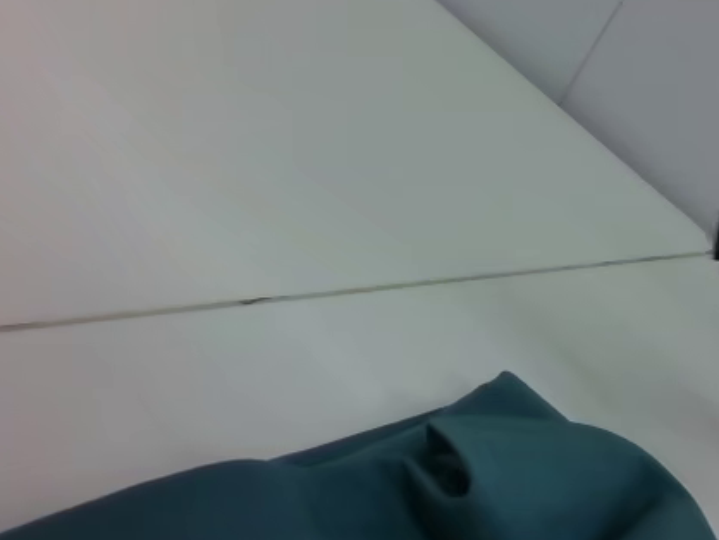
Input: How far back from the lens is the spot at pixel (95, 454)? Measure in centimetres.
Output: 34.1
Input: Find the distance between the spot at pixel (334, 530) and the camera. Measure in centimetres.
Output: 34.5
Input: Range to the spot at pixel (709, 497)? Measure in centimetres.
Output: 49.0
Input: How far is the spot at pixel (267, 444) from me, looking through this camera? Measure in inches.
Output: 15.0
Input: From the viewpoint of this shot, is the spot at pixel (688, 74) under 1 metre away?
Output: yes
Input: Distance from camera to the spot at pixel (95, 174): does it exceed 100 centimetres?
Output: no
